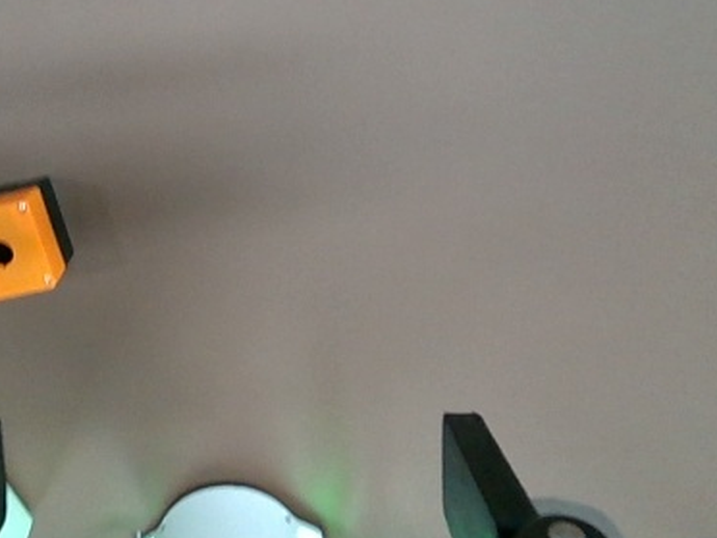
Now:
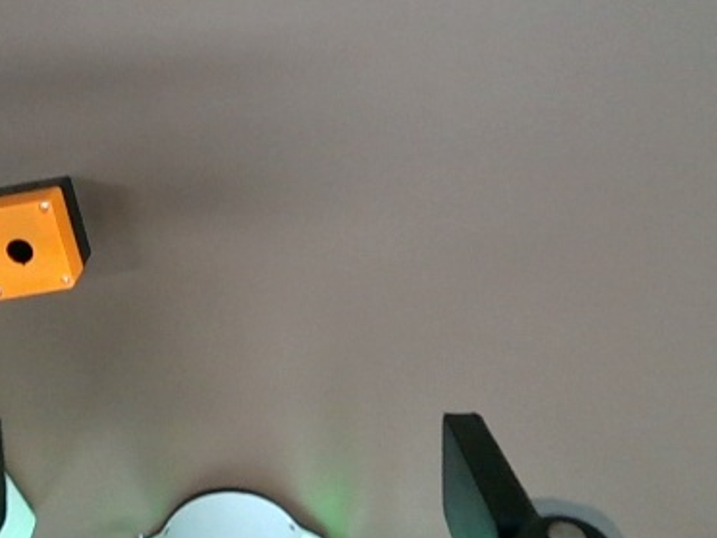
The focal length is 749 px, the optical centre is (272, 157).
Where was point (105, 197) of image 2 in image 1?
[85, 196]
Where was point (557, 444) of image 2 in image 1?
[551, 427]
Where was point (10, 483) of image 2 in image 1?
[8, 481]
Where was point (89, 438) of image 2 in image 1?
[81, 437]
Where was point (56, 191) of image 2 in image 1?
[35, 192]
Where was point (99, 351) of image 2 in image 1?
[87, 350]
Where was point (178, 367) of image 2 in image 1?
[166, 363]
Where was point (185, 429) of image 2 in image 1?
[177, 424]
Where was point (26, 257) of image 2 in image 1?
[6, 259]
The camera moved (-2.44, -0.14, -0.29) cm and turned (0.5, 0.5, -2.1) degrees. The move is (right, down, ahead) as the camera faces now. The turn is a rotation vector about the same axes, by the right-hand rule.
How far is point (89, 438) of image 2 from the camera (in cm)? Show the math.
Match in image 1: (81, 437)
Lens distortion: small
With the camera's turn undone = (81, 437) rotated by (-0.5, -0.5, 2.1) degrees = (63, 438)
Disparity in x = 63 - 89 = -26 px
Pixels from centre = 63 - 272 = -209 px
Depth = (focal length * move right - pixels from centre * move ahead) / disparity = (749 * (-2.44) - (-209) * (-0.29)) / (-26) = (-1827.56 - 60.61) / (-26) = -1888.17 / (-26) = 72.6 cm
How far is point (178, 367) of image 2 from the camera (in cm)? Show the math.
Match in image 1: (166, 363)
Lens distortion: small
With the camera's turn undone = (166, 363) rotated by (-0.5, -0.5, 2.1) degrees = (151, 366)
Disparity in x = 151 - 178 = -27 px
Pixels from centre = 151 - 272 = -121 px
Depth = (focal length * move right - pixels from centre * move ahead) / disparity = (749 * (-2.44) - (-121) * (-0.29)) / (-27) = (-1827.56 - 35.09) / (-27) = -1862.65 / (-27) = 69.0 cm
